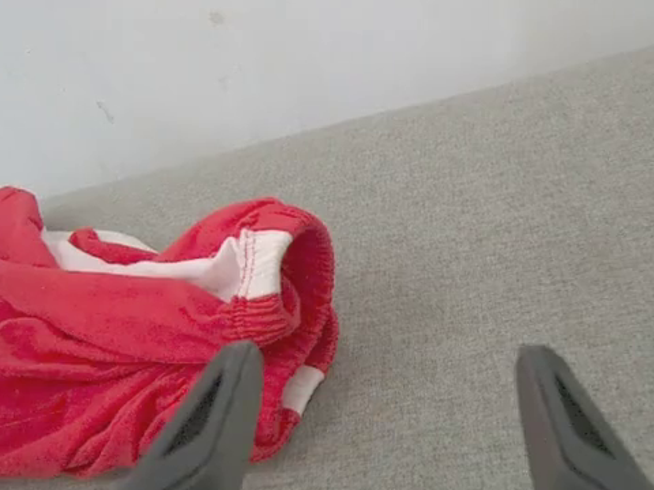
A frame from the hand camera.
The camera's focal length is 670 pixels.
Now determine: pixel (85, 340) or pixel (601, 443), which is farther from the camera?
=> It would be pixel (85, 340).
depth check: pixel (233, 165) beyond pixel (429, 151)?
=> Yes
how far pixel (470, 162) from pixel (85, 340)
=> Around 19.4 centimeters, point to point.
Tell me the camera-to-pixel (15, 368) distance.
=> Approximately 24.3 centimeters.
